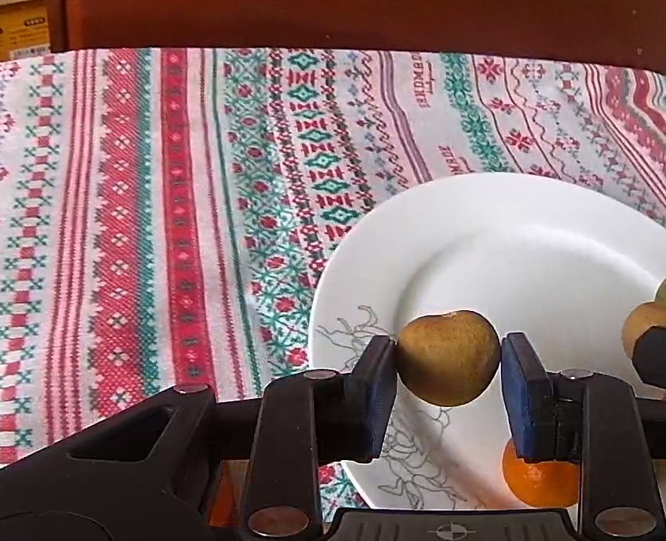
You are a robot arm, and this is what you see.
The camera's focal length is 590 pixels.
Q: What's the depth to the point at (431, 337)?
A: 15.2 cm
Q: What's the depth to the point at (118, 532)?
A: 6.1 cm
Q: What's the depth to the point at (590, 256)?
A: 25.9 cm
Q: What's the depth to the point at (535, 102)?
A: 33.7 cm
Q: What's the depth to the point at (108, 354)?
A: 20.1 cm
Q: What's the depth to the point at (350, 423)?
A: 11.1 cm
